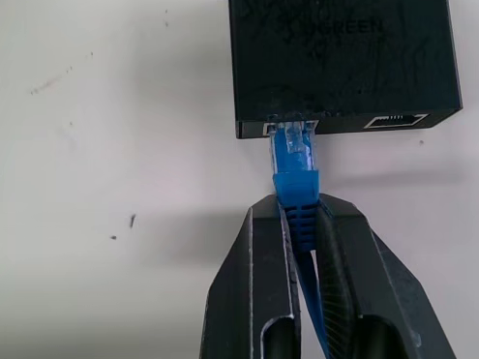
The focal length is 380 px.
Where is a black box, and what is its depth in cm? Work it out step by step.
Pixel: (342, 37)
Opposite edges: (232, 46), (451, 34)
Size in the image = sqrt((451 - 232)^2 + (46 - 34)^2) = 219 px
Physical size: about 5.1 cm
Depth = focal length * physical size / size in the image = 380 * 5.1 / 219 = 8.8 cm
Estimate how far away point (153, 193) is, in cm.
10.7
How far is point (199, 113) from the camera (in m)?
0.11
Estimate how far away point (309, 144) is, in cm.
9.1
